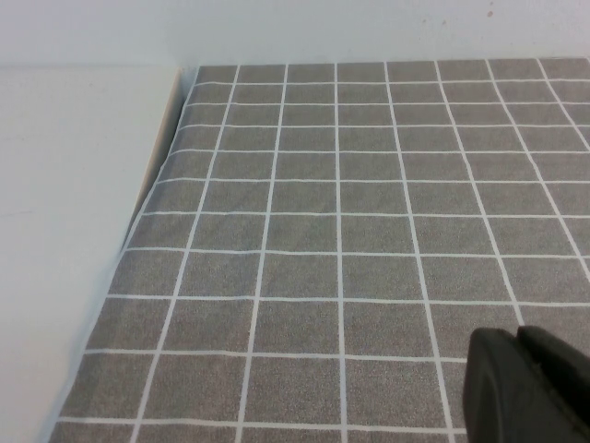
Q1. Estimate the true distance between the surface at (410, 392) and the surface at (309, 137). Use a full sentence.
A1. The straight-line distance between the surface at (410, 392) and the surface at (309, 137) is 24.4 cm.

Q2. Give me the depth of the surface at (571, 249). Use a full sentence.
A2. The picture puts the surface at (571, 249) at a depth of 36.0 cm.

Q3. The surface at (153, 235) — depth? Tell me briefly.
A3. The depth of the surface at (153, 235) is 37.8 cm.

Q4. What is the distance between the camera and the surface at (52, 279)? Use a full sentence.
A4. In this image, the depth of the surface at (52, 279) is roughly 35.0 cm.

